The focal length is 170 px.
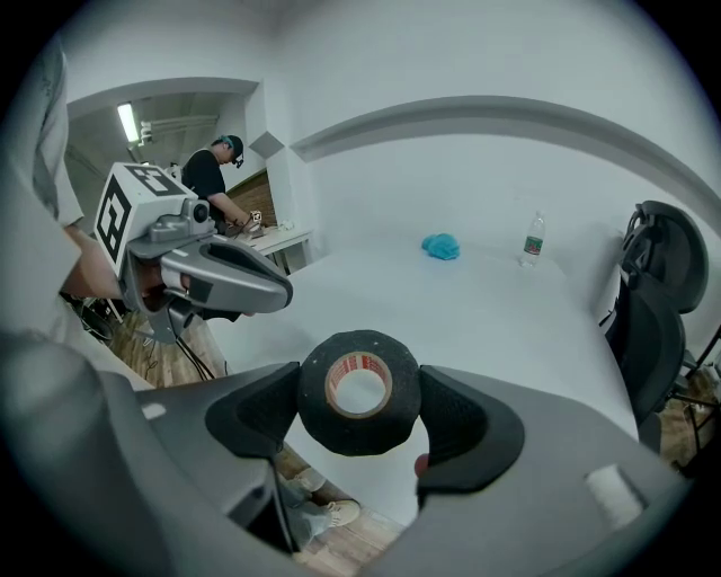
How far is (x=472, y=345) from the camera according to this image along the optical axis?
0.926 ft

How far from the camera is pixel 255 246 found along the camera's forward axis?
1040 millimetres

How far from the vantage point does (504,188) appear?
65.7 centimetres

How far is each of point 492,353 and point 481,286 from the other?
24.6cm

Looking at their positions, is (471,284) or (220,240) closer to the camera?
(220,240)

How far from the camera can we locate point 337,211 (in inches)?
52.93

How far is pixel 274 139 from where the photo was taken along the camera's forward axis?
1050mm

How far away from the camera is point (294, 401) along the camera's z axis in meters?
0.089

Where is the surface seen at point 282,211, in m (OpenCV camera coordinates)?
(-0.774, -0.732, 1.511)

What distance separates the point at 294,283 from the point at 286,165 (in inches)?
50.70

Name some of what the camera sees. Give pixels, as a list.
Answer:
- counter rise plain white walls [451, 46]

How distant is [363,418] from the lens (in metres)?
0.074

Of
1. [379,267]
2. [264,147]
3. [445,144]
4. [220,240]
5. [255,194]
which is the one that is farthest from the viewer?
[255,194]

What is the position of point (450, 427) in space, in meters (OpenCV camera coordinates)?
(0.042, 0.067, 0.062)

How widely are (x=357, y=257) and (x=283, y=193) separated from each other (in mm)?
1229

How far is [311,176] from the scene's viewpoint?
1.325m

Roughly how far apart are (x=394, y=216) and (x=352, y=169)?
1.569ft

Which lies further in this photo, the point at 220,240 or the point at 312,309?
the point at 312,309
